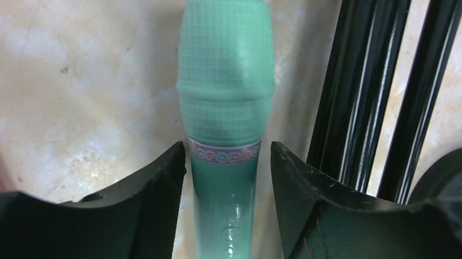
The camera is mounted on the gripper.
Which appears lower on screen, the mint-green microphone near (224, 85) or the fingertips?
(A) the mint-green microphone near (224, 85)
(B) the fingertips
B
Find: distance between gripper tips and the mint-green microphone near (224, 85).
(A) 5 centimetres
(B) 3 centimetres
A
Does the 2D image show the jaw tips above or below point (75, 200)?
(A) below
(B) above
B
